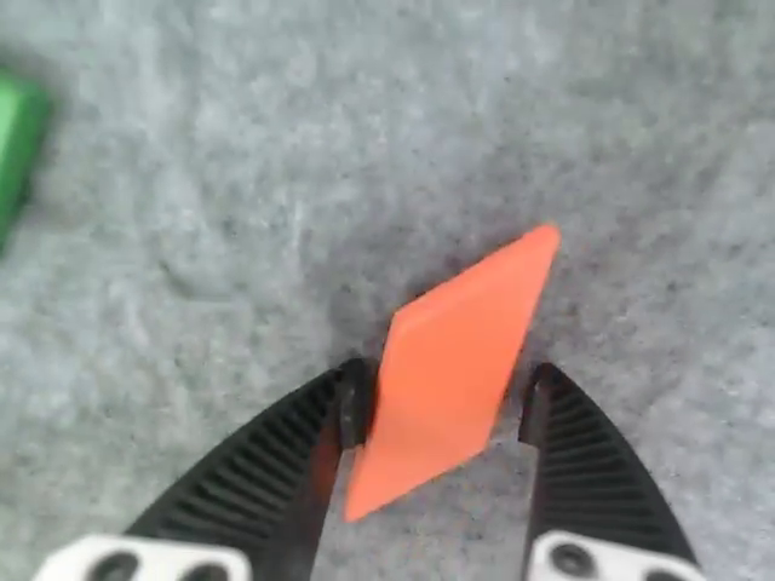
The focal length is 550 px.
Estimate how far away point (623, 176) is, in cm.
11.5
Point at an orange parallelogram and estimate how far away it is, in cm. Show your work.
Location: (453, 344)
Edge pixels: (384, 349), (504, 392)
Apparent size = sqrt((504 - 384)^2 + (392 - 349)^2) = 127 px
Actual size ≈ 2.9 cm
Distance = focal length * actual size / apparent size = 550 * 2.9 / 127 = 12.6 cm
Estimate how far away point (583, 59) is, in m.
0.107
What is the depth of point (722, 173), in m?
0.116
